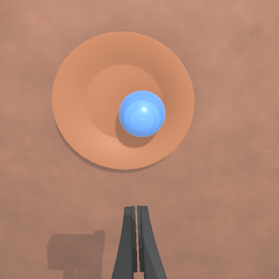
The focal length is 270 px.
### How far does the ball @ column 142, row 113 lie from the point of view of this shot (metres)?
0.297 metres

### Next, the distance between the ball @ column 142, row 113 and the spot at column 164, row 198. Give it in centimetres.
17.2 centimetres

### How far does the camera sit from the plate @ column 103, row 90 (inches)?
13.5 inches

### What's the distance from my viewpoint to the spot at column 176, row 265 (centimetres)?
46.9 centimetres

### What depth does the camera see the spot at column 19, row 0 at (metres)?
0.305 metres

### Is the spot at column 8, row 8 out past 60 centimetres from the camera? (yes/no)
No

